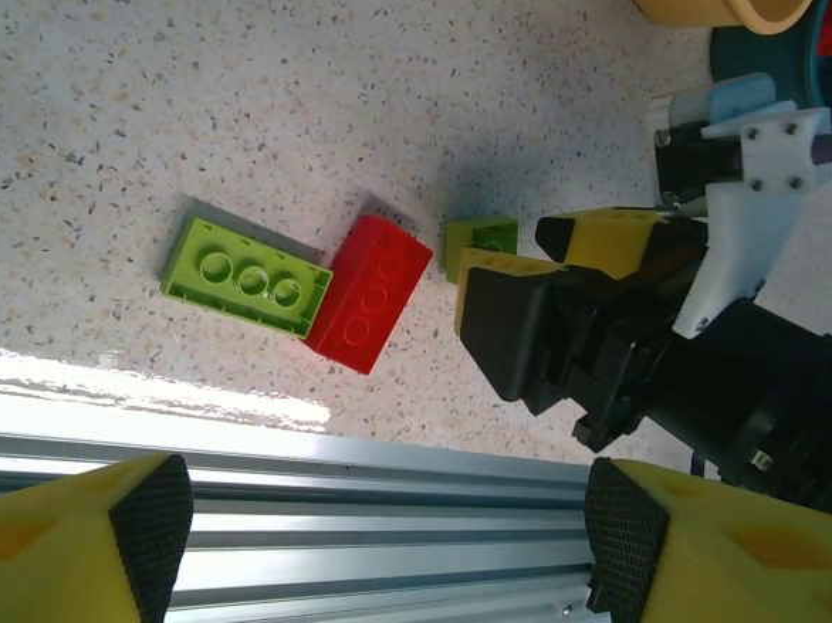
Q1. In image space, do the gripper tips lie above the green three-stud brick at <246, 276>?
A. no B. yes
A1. A.

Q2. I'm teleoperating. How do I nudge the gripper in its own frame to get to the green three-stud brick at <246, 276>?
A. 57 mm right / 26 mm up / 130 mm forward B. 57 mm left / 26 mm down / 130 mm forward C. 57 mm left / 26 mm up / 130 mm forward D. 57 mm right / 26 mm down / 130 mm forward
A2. B.

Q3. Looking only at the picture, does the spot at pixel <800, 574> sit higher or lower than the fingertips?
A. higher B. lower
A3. B.

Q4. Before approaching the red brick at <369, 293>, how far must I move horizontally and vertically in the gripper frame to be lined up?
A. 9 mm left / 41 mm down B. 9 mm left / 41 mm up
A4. A.

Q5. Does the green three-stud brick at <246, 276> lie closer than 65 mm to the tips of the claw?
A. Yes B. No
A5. B.

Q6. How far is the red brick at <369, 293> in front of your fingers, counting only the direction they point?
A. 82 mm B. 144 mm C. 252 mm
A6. B.

